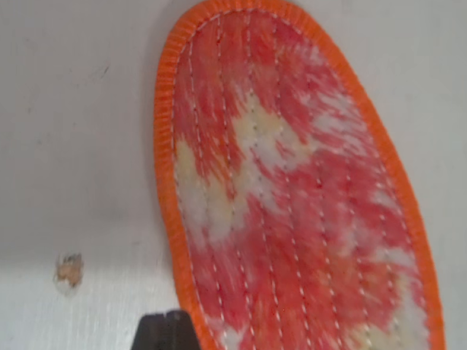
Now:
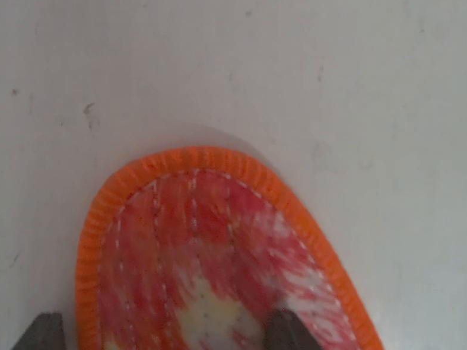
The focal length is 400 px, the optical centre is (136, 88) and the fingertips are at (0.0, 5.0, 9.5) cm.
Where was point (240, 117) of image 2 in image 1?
out of view
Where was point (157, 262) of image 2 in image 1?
[219, 78]
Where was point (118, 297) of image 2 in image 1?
[188, 104]
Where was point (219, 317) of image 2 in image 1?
[266, 128]
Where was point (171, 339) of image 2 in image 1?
[228, 143]
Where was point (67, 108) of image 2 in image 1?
out of view
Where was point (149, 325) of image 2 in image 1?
[212, 129]
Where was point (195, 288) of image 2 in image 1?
[248, 102]
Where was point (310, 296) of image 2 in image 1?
[340, 116]
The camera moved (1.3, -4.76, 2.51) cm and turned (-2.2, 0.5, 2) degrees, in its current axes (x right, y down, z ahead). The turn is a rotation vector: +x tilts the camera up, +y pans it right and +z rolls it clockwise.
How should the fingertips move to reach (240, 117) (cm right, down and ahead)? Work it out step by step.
In image 1: out of view, so can't triangulate
Depth ≈ 9.9 cm
Right of the camera = (x - centre x) · depth / focal length = (240 - 136) · 9.9 / 400 = 2.6 cm
Down from the camera = (y - centre y) · depth / focal length = (117 - 88) · 9.9 / 400 = 0.7 cm
From the fingertips = (right, down, depth) - fingertips = (2.6, 0.7, 9.9) - (0.0, 5.0, 9.5) = (2.6, -4.3, 0.4) cm
Would closing now pinch that exact spot? no
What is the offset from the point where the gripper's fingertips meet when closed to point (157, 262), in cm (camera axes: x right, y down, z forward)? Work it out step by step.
In image 1: (219, 78)
Lens distortion: small
Without the rotation = (219, 78) rotated by (2.2, -0.5, -2) degrees = (215, 60)
Disparity in y = 60 - 262 = -202 px
Pixels from centre = 60 - 88 = -28 px
Depth = (focal length · move down - pixels from centre · move ahead) / disparity = (400 · (-4.76) - (-28) · 2.51) / (-202) = (-1904 - (-70.28)) / (-202) = -1833.72 / (-202) = 9.1 cm
Right of the camera ≈ 0.4 cm
Down from the camera ≈ 3.7 cm
From the fingertips = (right, down, depth) - fingertips = (0.4, 3.7, 9.1) - (0.0, 5.0, 9.5) = (0.4, -1.3, -0.4) cm
Would closing now pinch that exact spot? maybe
